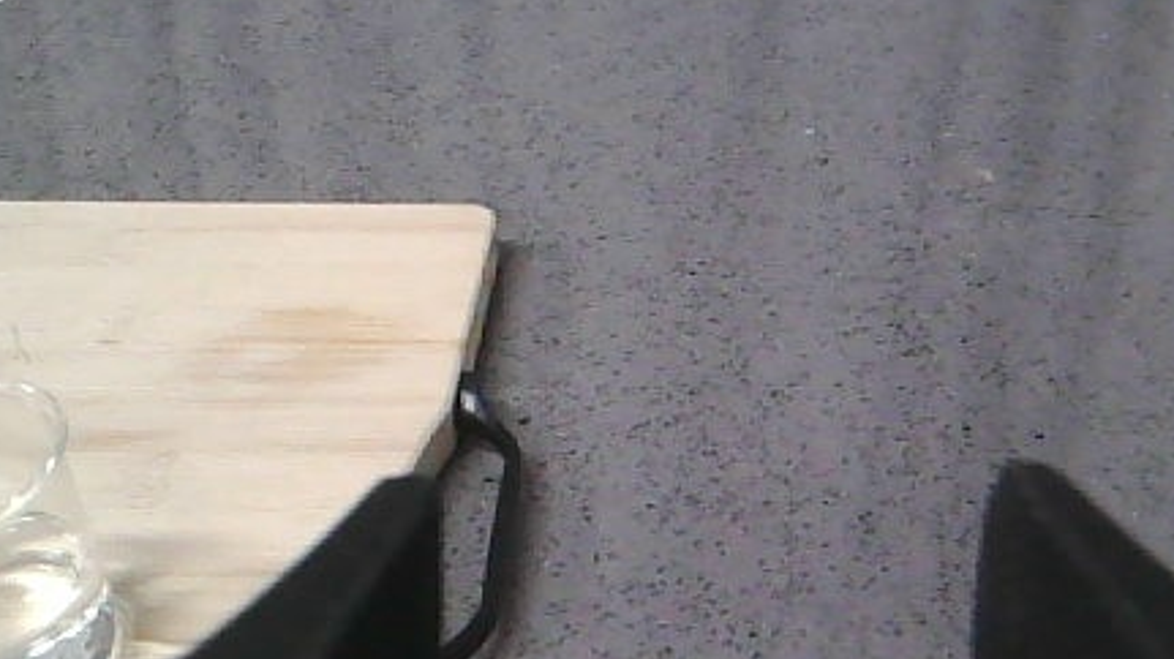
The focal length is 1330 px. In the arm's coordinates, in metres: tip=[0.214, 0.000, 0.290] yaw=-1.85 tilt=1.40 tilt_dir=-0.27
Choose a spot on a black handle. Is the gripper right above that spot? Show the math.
Black handle: pixel (478, 532)
Going straight down, the gripper lands: below the image
Gap right in the image ≈ -0.070 m
Gap up in the image ≈ 0.173 m
Image right, in the arm's axes = (cos(yaw), sin(yaw)) = (cos(-1.85), sin(-1.85)) = (-0.276, -0.961)
Image up, in the arm's axes = (-sin(yaw), cos(yaw)) = (0.961, -0.276)
Move = gap right · image right + gap up · image up = -0.070 · (-0.276, -0.961) + 0.173 · (0.961, -0.276) = (0.186, 0.020) m
New position = tip + move = (0.214, 0.000) + (0.186, 0.020) = (0.400, 0.020) m
Length of the move = √(0.186² + 0.020²) = 0.187 m
Lined up (within 0.02 m)? 0.187 ≥ 0.02, so no
